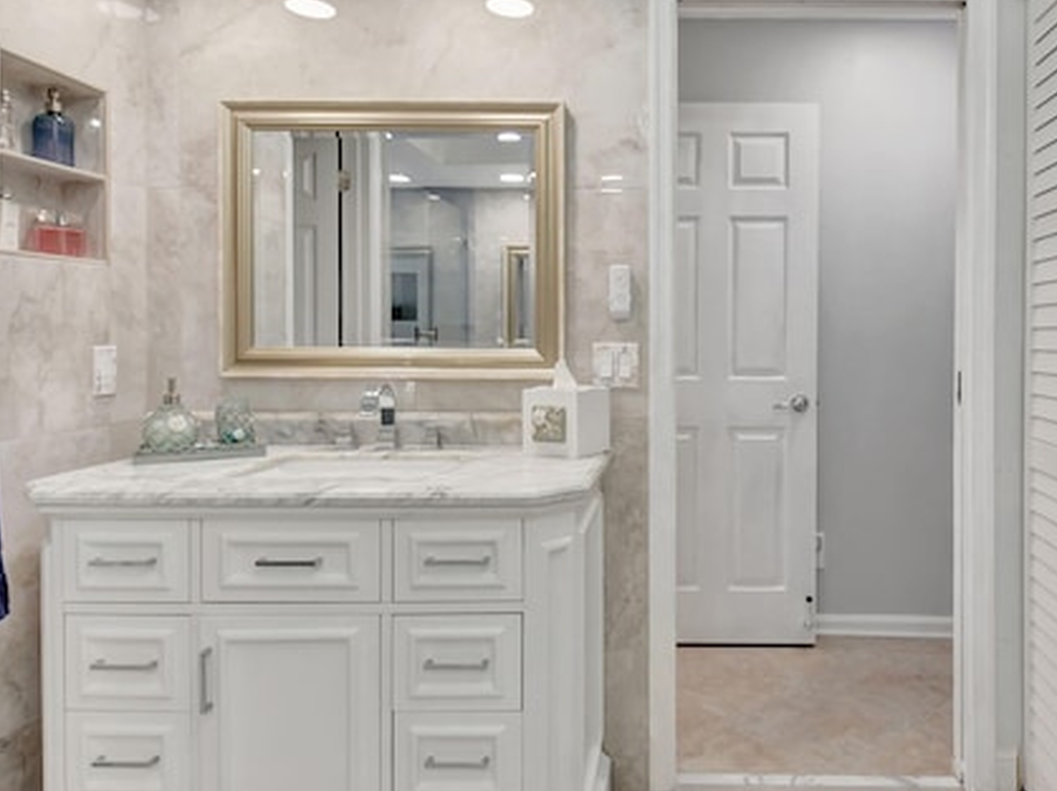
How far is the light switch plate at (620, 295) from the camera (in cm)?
262.3
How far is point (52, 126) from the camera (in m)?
2.230
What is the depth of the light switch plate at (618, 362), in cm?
264.8
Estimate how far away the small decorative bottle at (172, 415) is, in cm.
236.1
